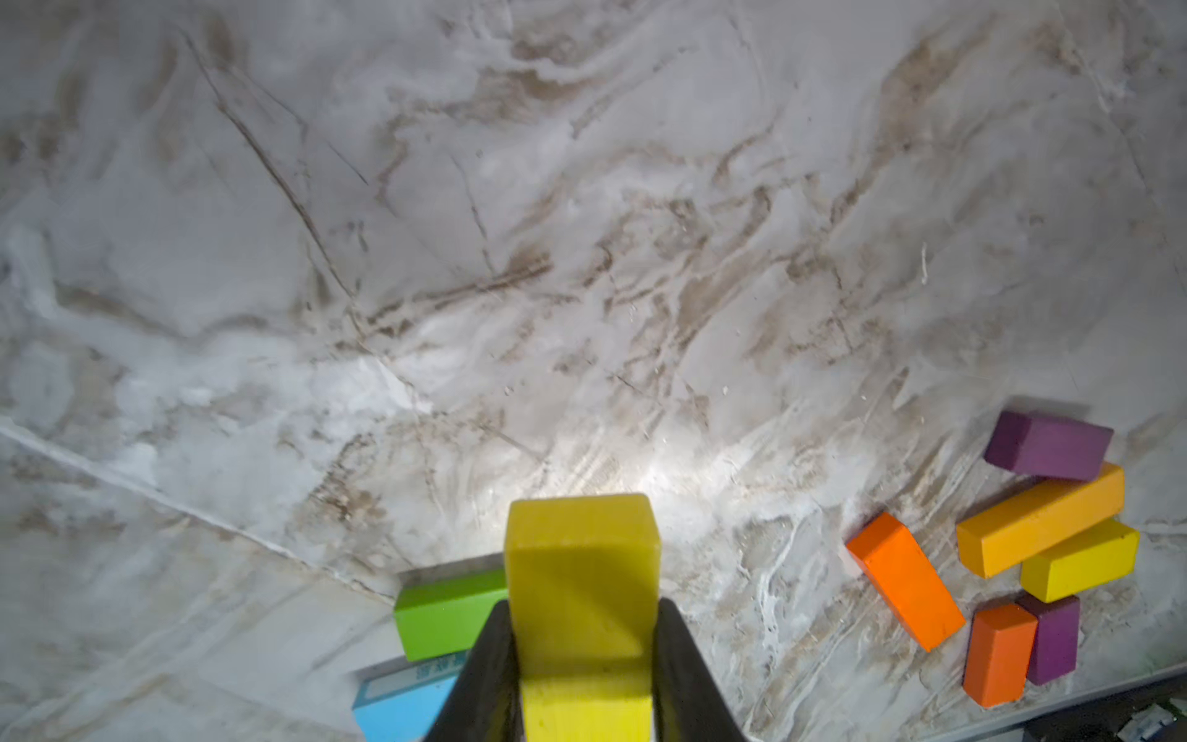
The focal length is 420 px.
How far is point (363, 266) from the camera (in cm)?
16.4
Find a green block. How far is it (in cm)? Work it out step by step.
Position in the image: (442, 611)
Edges: (446, 580), (460, 650)
Apparent size = √((460 − 446)² + (650 − 580)²) = 71 px
Actual size ≈ 3.2 cm
Distance from the camera = focal length × actual size ÷ apparent size = 420 × 3.2 ÷ 71 = 18.9 cm
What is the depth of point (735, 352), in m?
0.197
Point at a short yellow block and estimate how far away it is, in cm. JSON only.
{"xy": [1053, 567], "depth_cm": 24.4}
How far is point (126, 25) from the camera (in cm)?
13.7
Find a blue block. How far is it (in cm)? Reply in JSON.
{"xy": [402, 699], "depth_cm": 20.2}
